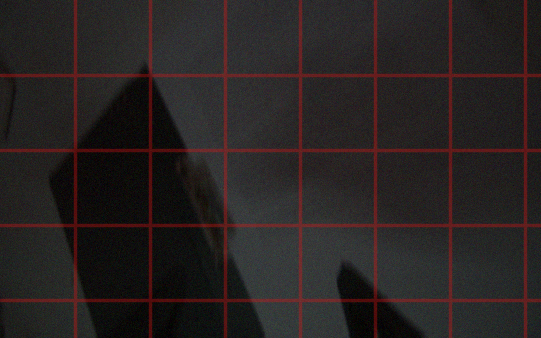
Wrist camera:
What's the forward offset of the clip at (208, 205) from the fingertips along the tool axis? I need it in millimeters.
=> 88 millimeters.
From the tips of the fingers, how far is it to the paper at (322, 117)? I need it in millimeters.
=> 108 millimeters.
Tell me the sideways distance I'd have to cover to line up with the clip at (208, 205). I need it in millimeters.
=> Left: 49 millimeters.
